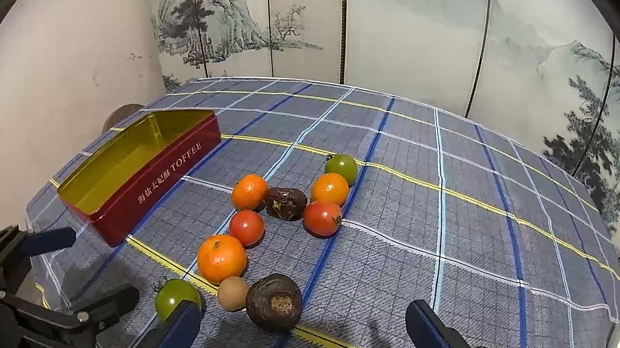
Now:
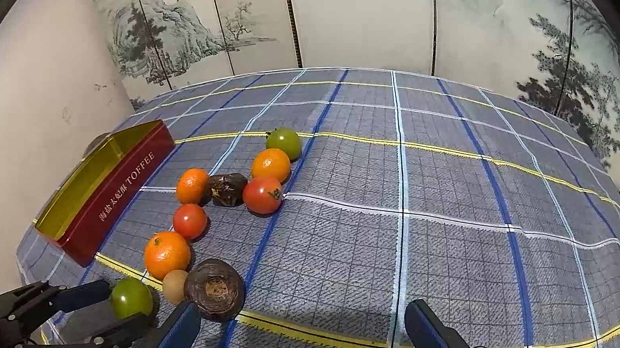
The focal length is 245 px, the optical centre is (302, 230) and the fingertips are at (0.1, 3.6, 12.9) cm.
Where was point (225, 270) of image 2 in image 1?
[291, 287]
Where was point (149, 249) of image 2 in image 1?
[206, 250]
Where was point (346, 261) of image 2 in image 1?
[391, 293]
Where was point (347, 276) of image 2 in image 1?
[391, 306]
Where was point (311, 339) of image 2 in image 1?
out of view
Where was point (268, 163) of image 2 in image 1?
[330, 188]
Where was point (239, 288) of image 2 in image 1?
[300, 305]
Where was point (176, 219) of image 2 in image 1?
[233, 224]
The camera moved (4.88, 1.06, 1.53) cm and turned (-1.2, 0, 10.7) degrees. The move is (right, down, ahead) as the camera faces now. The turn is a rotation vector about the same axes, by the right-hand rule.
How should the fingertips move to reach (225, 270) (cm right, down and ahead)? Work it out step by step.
In image 1: (291, 287)
Lens distortion: small
Corrected for the turn = (291, 287) rotated by (1.2, 0, -10.7) degrees = (301, 283)
Shift in x = 301 - 225 = 76 px
Pixels from centre = 301 - 302 = -1 px
Depth = (focal length * move right - pixels from centre * move ahead) / shift = (245 * 4.88 - (-1) * 1.53) / 76 = (1195.6 - (-1.53)) / 76 = 1197.13 / 76 = 15.8 cm
Right of the camera ~ -5.2 cm
Down from the camera ~ 2.7 cm
From the fingertips = (right, down, depth) - fingertips = (-5.2, 2.7, 15.8) - (0.1, 3.6, 12.9) = (-5.3, -0.9, 2.9) cm
Between the fingers? no
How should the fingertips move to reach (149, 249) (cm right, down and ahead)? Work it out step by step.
In image 1: (206, 250)
Lens distortion: too large to triangulate
Depth ~ 16.3 cm
Right of the camera ~ -11.8 cm
Down from the camera ~ 1.5 cm
From the fingertips = (right, down, depth) - fingertips = (-11.8, 1.5, 16.3) - (0.1, 3.6, 12.9) = (-11.9, -2.1, 3.4) cm
Between the fingers? no
